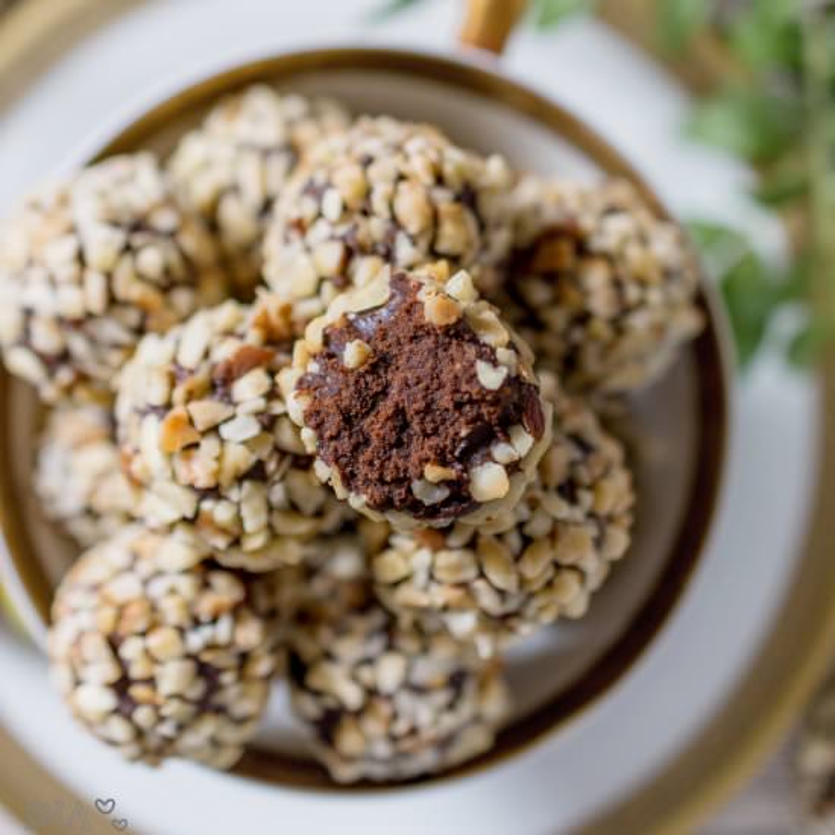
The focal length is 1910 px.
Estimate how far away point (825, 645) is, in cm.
31.0
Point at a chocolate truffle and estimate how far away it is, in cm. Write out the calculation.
Position in the image: (521, 544)
Edges: (403, 617), (624, 465)
Apparent size = sqrt((624 - 403)**2 + (617 - 465)**2) = 268 px
Real size ~ 3.1 cm
Depth = focal length * real size / apparent size = 1910 * 3.1 / 268 = 22.1 cm
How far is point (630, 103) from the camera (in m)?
0.303
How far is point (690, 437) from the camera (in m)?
0.267
